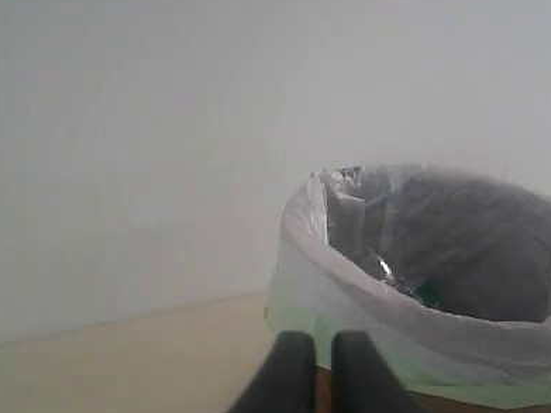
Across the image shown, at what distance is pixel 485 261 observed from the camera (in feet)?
1.99

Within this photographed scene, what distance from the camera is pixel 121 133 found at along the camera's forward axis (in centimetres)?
65.3

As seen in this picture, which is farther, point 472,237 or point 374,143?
point 374,143

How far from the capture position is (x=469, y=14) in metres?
0.82

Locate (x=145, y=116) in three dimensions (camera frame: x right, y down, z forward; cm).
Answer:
(-12.0, -8.4, 65.8)

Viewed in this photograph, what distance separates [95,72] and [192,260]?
0.23 m

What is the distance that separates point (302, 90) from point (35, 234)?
0.981 feet

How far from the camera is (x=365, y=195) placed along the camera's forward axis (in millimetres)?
590

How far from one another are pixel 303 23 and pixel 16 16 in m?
0.27

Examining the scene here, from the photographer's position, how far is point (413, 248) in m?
0.63

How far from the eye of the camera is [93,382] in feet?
2.13

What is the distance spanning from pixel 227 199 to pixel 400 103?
0.24 meters

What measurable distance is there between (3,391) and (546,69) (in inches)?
30.00

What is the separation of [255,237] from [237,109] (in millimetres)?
153

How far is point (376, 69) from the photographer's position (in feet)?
2.56

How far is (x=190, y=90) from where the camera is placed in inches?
26.43

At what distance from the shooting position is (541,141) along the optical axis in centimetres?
99.1

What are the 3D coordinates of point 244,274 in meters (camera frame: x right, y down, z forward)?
(-0.035, 0.077, 0.793)

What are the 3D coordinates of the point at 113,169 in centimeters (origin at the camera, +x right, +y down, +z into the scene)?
(-15.0, -3.4, 66.2)

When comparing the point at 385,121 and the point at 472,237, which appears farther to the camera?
the point at 385,121
